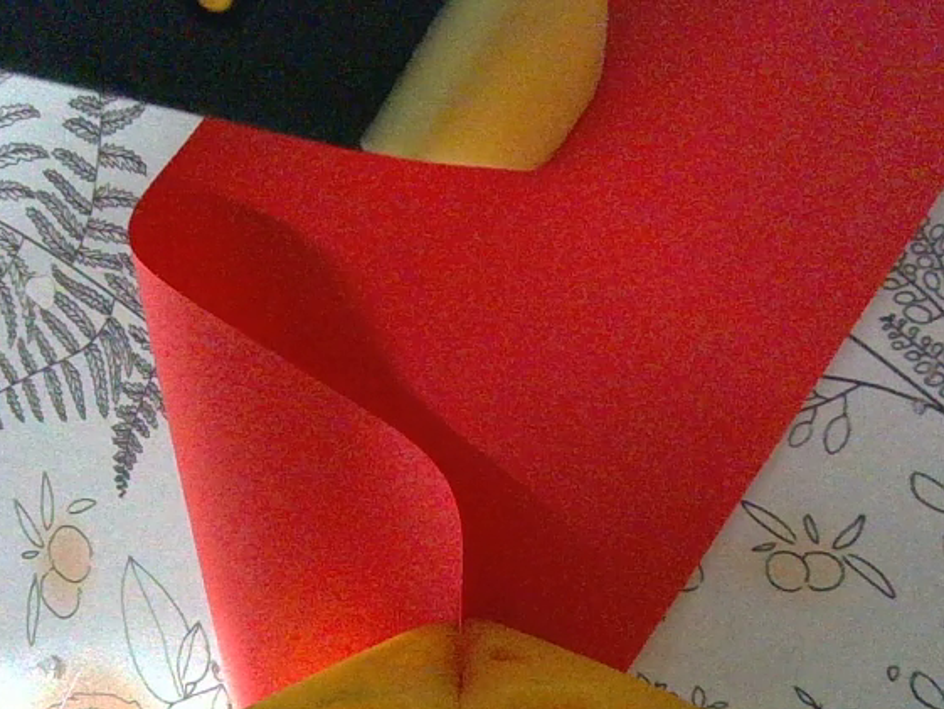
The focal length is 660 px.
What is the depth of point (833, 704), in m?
0.081
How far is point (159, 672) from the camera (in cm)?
11.4
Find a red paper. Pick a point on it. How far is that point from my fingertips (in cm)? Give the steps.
Where the fingertips would meet: at (459, 654), depth ≈ 9.3 cm
Red paper: at (549, 366), depth ≈ 8.9 cm
Forward = object depth − fingertip depth = 8.9 − 9.3 = -0.4 cm
Right of the fingertips ≈ 1.2 cm
Down from the fingertips ≈ -4.1 cm
Straight-line distance = √(forward² + right² + down²) = √((-0.4)² + 1.2² + (-4.1)²) = 4.3 cm
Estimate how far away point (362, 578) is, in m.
0.097
